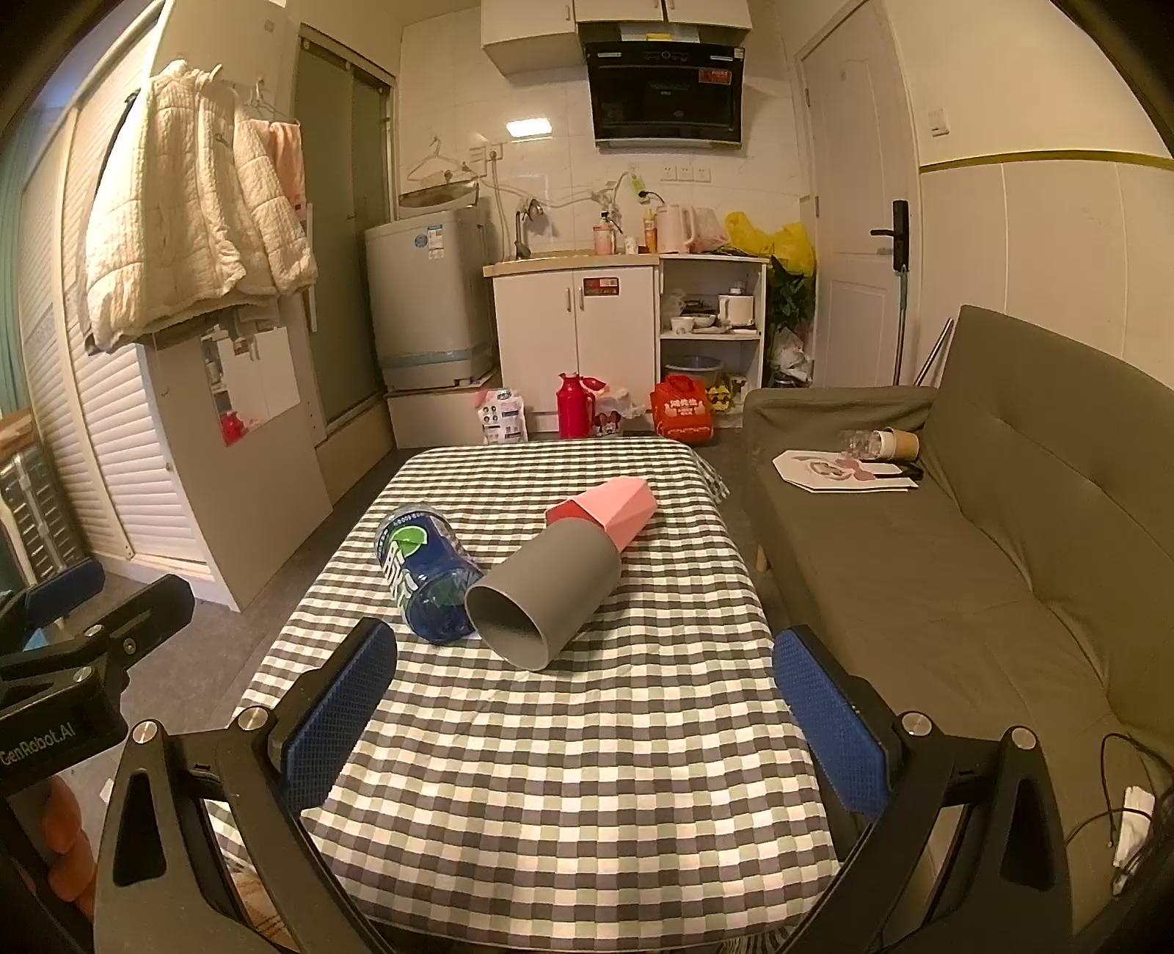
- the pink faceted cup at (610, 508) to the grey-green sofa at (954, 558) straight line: 726 mm
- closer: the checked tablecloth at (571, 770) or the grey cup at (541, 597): The checked tablecloth
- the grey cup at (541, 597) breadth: 65 mm
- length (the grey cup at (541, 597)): 116 mm
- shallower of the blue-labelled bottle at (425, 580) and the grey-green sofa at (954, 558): The blue-labelled bottle
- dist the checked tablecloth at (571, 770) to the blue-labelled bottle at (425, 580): 155 mm
